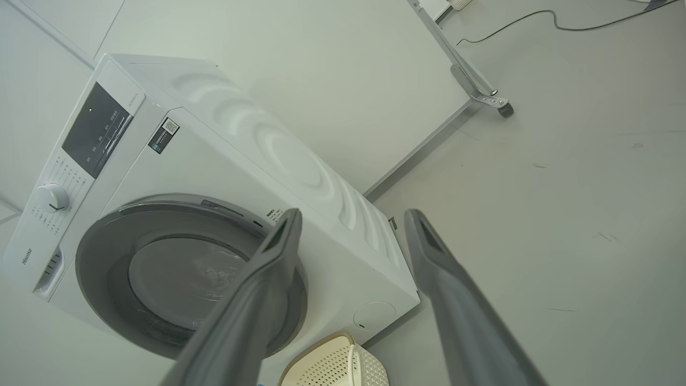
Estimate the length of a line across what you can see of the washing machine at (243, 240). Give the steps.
True size: about 77.7 cm
Edges: (56, 145), (396, 319)
Apparent size = sqrt((396 - 56)^2 + (319 - 145)^2) = 382 px
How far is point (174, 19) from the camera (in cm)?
81.4
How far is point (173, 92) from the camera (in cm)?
46.5
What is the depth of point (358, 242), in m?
0.64
